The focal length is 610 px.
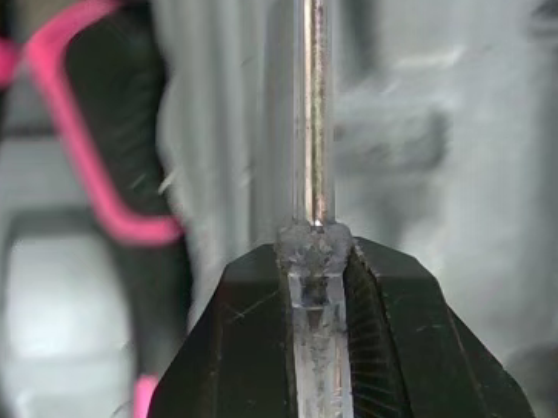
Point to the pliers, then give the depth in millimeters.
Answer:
[117, 154], 104 millimeters

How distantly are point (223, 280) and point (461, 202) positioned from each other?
5.8cm

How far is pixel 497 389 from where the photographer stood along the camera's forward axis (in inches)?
2.52

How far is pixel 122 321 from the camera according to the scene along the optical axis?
0.12 m

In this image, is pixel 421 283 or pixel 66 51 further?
pixel 66 51

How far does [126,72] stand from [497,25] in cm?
6.8

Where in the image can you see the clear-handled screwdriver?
(312, 77)

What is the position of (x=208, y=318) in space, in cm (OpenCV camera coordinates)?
(-0.9, 1.4, 7.6)

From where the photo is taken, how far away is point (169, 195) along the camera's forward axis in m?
0.11

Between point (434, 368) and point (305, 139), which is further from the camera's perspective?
point (305, 139)

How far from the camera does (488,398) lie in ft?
0.21

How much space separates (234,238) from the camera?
0.358 feet

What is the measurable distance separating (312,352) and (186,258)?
1.29 inches

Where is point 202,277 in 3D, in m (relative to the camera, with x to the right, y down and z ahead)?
(-0.014, 0.013, 0.111)

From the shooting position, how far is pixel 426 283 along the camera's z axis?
0.261ft

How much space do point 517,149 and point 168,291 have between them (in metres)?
0.07

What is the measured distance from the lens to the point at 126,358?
0.12 m

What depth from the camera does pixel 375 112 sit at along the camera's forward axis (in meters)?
0.11
